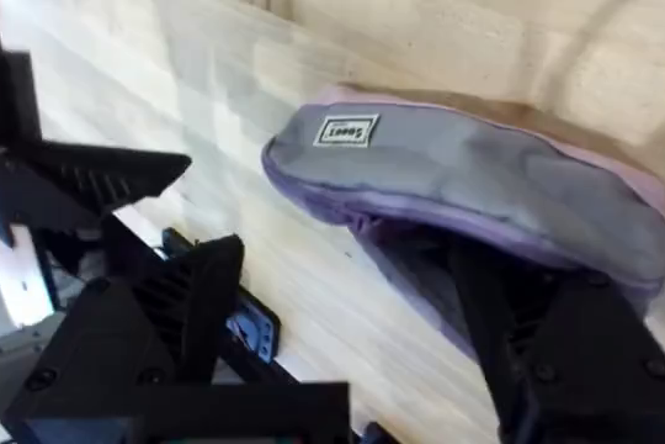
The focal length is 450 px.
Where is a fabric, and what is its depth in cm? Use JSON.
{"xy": [390, 164], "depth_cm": 21.5}
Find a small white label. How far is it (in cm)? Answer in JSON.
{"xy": [346, 130], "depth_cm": 25.4}
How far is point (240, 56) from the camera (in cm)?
36.6
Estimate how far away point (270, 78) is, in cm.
35.2
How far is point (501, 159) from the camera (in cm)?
19.8
